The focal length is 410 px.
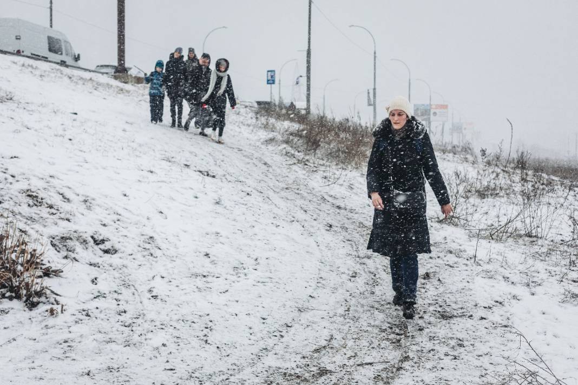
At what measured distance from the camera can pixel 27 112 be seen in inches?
327

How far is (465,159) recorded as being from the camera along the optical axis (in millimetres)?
14266

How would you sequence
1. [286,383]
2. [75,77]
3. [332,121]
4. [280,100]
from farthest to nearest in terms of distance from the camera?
1. [280,100]
2. [75,77]
3. [332,121]
4. [286,383]

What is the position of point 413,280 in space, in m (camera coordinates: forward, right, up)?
(3.77, 1.13, -0.81)

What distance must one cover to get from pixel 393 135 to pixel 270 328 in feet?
6.74

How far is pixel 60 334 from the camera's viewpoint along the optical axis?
2.87 m

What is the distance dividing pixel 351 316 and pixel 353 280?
89cm

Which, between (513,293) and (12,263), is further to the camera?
(513,293)

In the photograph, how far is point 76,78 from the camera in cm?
1769

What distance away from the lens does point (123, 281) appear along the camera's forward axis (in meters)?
3.73

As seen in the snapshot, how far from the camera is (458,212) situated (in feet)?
25.0

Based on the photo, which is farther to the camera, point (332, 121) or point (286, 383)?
point (332, 121)

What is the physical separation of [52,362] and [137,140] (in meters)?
6.68

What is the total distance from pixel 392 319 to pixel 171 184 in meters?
4.05

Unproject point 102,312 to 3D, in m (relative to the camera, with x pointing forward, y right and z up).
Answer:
(3.24, -1.47, -0.95)

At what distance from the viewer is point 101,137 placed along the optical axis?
7859mm

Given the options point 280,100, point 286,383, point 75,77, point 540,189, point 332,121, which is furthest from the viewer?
point 280,100

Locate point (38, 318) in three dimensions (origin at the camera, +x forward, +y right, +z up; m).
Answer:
(2.96, -1.79, -0.91)

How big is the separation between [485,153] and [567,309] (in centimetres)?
1157

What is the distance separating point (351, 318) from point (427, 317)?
71 cm

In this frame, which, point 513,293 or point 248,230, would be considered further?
point 248,230

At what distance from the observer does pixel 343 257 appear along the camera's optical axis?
5.32m

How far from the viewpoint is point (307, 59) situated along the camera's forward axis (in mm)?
20672
